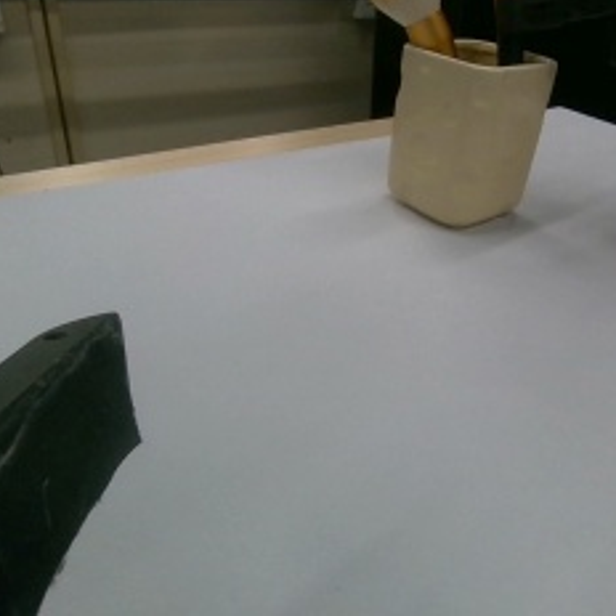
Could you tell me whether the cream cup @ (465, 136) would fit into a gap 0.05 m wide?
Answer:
no
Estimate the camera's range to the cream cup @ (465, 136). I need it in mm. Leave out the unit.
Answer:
360
